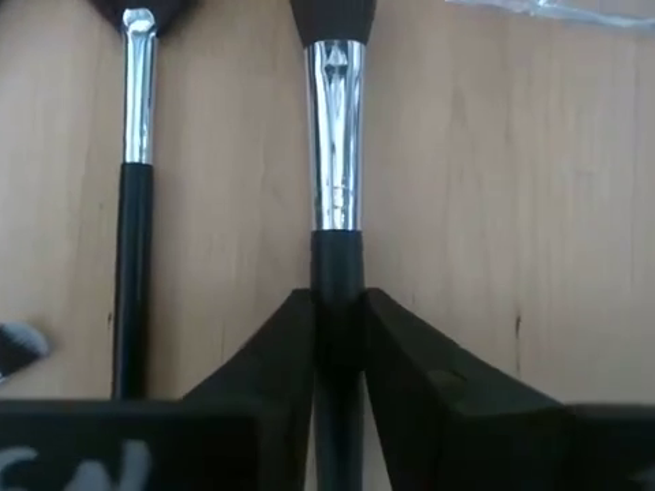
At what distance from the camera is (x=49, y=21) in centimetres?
10.8

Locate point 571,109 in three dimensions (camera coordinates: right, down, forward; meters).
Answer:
(0.063, -0.035, 0.119)

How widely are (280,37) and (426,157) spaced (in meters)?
0.049

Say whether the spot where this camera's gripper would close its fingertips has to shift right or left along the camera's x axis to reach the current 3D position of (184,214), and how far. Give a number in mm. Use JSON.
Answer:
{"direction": "left", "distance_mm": 37}

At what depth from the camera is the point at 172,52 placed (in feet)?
0.364

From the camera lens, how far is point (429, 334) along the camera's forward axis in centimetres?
8.2

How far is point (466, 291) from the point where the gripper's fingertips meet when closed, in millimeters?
33

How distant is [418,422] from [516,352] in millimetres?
52

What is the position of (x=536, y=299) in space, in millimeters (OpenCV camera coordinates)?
(52, 13, 114)

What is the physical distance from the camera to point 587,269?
11.6 cm

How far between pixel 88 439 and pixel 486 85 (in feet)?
0.387

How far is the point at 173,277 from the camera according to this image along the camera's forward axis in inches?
4.17

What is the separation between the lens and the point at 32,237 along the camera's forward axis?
4.07 inches

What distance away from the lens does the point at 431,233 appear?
0.370 ft

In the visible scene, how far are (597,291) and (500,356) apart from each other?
3.0 centimetres

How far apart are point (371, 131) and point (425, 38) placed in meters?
0.029

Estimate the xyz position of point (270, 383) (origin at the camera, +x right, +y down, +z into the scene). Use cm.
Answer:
(-0.8, 2.0, 6.2)

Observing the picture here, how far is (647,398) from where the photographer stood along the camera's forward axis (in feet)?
0.374

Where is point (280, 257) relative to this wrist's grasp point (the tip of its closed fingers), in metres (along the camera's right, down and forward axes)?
(-0.013, -0.016, -0.001)

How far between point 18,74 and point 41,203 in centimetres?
3.5

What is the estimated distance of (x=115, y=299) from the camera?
4.07 inches
